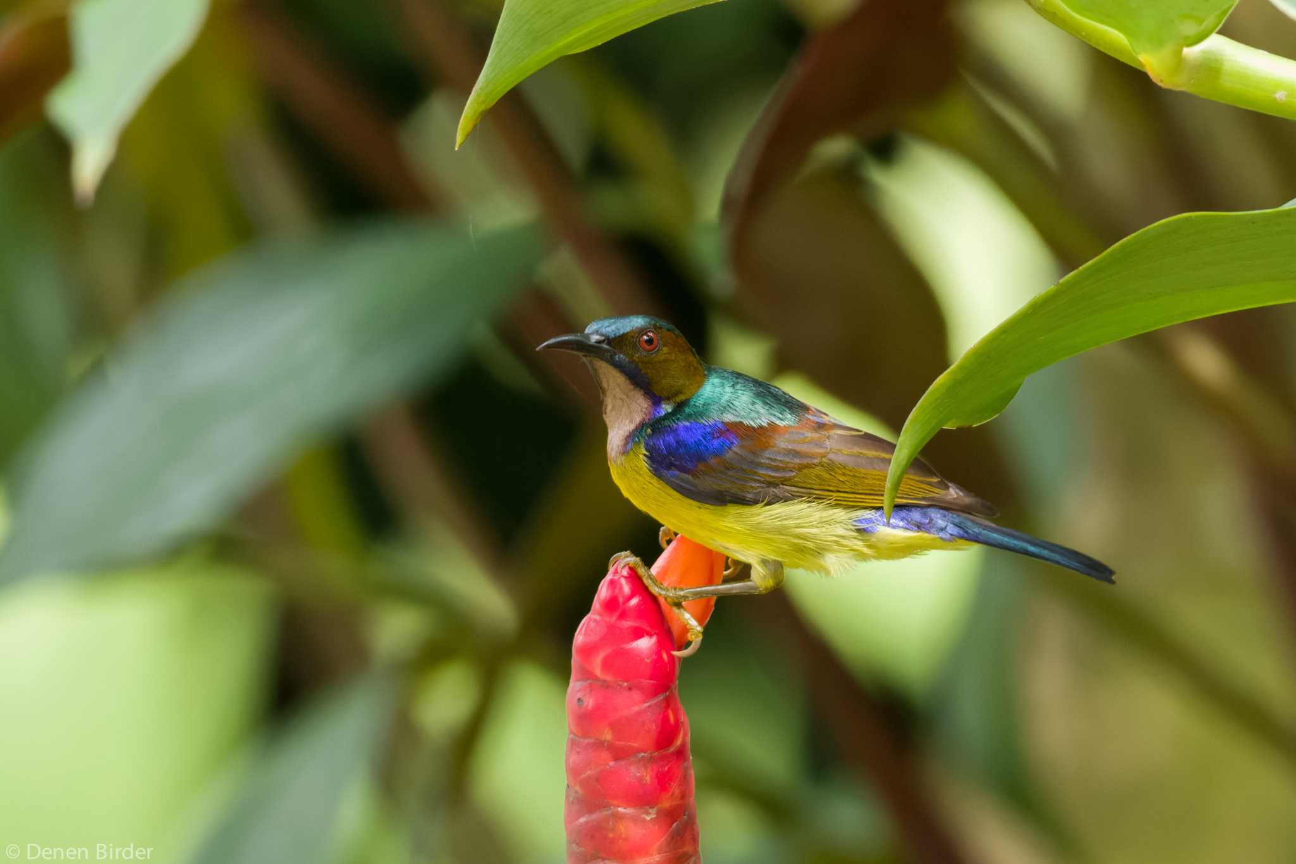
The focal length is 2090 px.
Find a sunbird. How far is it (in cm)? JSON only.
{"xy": [766, 470], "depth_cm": 43.4}
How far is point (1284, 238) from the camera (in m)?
0.372
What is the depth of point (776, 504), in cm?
43.3
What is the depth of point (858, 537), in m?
0.441
